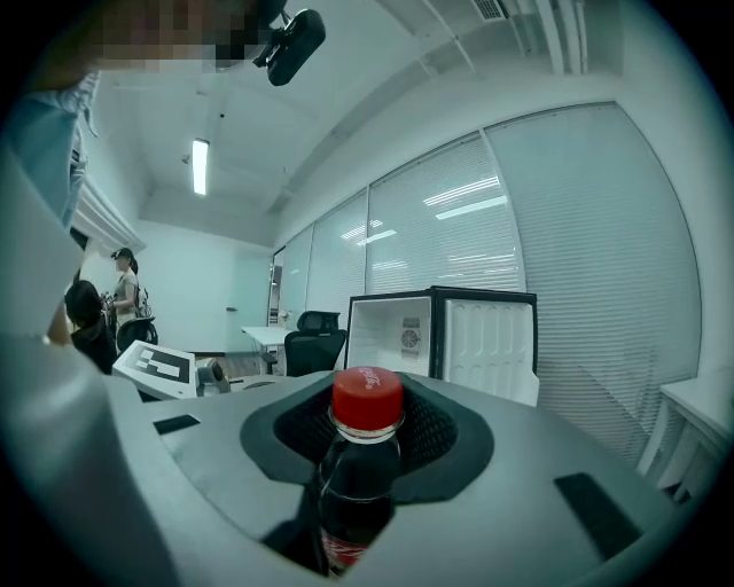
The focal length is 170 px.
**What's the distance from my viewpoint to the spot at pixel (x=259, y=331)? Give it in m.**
Roughly 1.90 metres.

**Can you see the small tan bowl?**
No.

